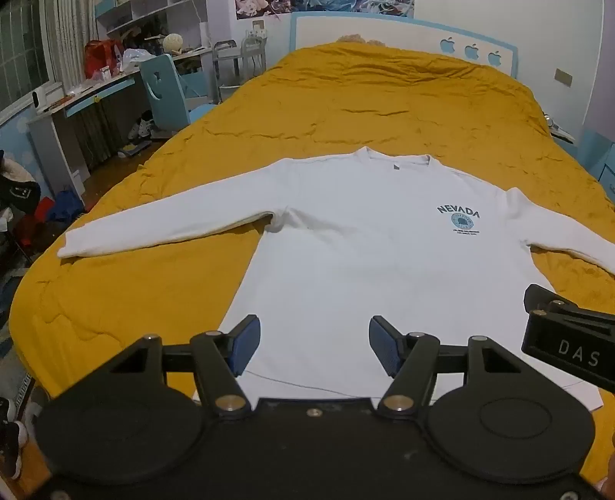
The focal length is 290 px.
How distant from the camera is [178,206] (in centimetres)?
49.5

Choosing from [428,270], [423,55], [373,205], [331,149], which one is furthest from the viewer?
[423,55]

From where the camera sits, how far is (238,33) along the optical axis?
1.64 m

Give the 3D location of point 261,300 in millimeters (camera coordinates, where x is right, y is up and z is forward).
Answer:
(-70, -61, 362)

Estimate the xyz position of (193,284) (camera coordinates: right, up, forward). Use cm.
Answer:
(-16.9, -4.3, 37.3)

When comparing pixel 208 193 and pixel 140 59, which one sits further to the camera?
pixel 140 59

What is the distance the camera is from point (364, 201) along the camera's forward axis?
0.53 metres

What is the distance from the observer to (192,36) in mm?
1540

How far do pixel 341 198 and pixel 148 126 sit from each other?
8.133ft

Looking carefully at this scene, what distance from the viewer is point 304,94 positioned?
108.9cm

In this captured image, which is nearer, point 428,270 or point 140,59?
point 428,270

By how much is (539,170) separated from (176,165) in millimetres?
1074

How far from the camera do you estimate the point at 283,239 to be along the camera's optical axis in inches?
18.08

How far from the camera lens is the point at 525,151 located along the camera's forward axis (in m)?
0.80

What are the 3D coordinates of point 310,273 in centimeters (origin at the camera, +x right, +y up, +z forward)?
(-0.7, -2.8, 40.6)

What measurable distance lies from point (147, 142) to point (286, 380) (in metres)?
2.67

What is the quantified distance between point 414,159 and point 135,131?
2627 millimetres

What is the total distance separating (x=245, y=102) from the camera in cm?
97.9

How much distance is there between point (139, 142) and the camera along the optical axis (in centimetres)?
218.3

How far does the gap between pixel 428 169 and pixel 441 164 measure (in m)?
0.05

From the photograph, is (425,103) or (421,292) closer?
(421,292)

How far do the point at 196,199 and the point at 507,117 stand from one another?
4.629 feet

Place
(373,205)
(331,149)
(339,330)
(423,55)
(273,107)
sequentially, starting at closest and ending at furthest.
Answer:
(339,330)
(373,205)
(331,149)
(273,107)
(423,55)
